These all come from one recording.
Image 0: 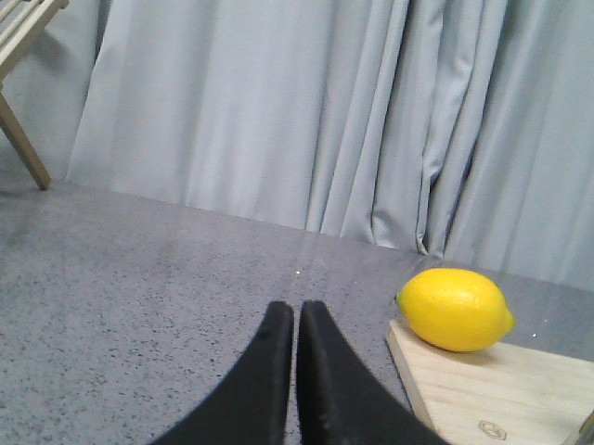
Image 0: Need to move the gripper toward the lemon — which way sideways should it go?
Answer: right
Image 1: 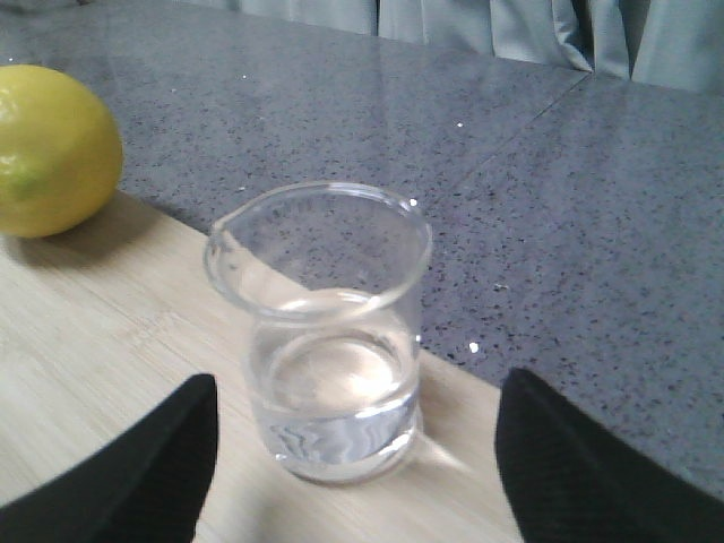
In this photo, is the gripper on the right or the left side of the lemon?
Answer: right
